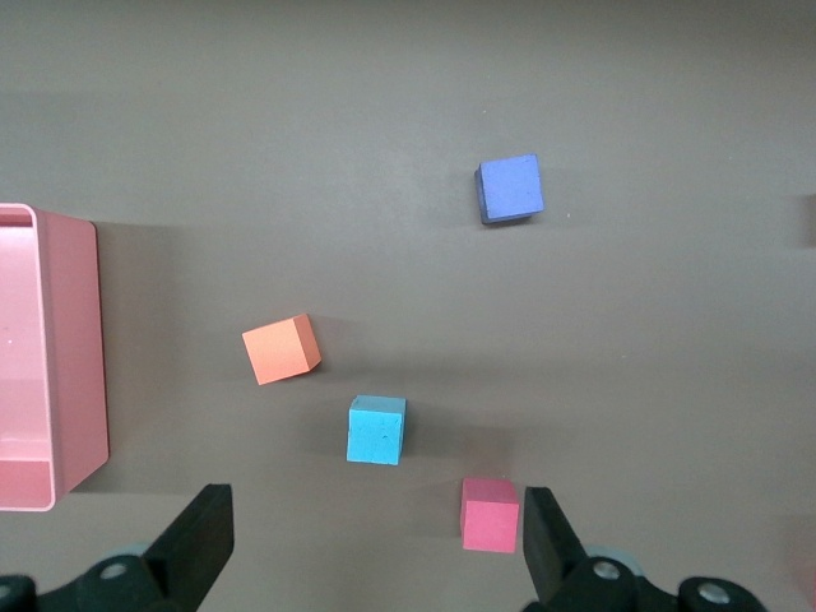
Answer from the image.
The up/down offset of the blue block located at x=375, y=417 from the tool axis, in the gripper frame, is 8.6cm down.
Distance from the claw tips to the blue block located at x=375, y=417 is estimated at 37.9cm.
